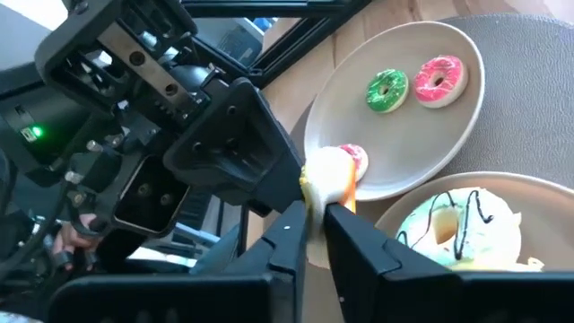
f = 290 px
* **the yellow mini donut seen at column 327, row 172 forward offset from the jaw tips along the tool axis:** 0.01 metres
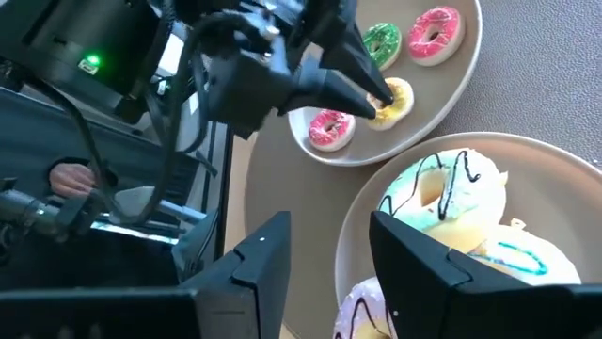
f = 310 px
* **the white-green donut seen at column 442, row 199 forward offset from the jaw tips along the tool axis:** 0.07 metres
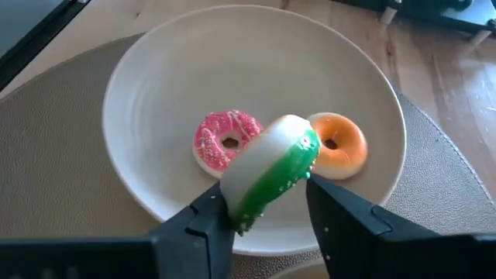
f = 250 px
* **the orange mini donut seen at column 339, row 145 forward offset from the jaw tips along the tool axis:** 0.07 metres
